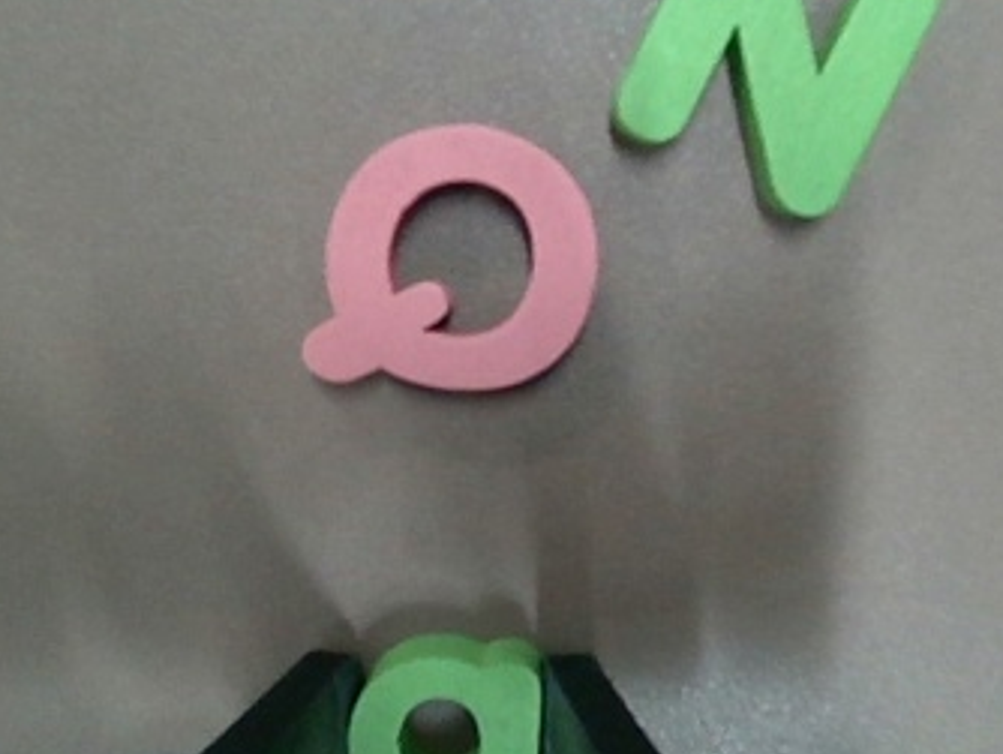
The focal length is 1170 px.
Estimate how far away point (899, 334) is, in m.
0.148
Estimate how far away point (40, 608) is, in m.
0.153
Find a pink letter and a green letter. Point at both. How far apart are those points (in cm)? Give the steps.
Pink letter: pixel (382, 328), depth ≈ 14.1 cm
Green letter: pixel (809, 109), depth ≈ 13.8 cm
Difference in the image plane ≈ 5.7 cm
Depth difference = 14.1 - 13.8 = 0.3 cm
Distance = sqrt(difference in the image plane^2 + depth difference^2) = sqrt(5.7^2 + 0.3^2) = 5.7 cm
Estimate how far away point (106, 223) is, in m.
0.147
